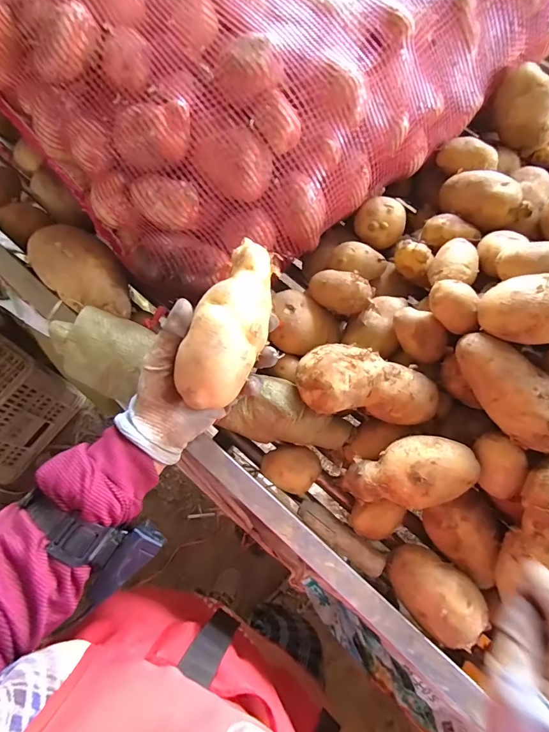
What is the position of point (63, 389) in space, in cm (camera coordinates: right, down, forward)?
(-66.8, 7.6, 120.8)

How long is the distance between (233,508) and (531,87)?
2.044ft

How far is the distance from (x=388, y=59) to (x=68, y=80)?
0.309m

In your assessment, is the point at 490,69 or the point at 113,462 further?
the point at 490,69

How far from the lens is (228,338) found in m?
0.313

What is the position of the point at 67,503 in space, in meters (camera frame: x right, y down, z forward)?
(-0.164, 0.109, 0.300)

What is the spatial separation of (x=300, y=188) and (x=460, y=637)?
17.84 inches

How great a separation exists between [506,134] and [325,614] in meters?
0.972

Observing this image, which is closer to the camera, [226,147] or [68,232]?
[226,147]

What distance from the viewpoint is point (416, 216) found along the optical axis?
1.716 feet

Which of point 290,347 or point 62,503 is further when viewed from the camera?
point 290,347

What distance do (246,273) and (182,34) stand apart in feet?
0.770

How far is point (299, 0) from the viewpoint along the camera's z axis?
383 millimetres

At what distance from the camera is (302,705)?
494mm

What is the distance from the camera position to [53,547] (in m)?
0.298

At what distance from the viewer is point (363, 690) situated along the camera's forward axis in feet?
3.448

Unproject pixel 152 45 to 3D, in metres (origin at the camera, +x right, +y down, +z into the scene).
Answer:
(-0.113, -0.295, 0.360)

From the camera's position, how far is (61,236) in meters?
0.433

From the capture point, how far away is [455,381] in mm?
399

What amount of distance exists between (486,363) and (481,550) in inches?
7.19

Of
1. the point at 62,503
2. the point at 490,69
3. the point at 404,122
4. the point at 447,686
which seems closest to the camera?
the point at 62,503

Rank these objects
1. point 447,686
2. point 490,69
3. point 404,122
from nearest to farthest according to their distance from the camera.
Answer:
point 447,686 → point 404,122 → point 490,69

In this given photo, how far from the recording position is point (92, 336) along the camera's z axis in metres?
0.372
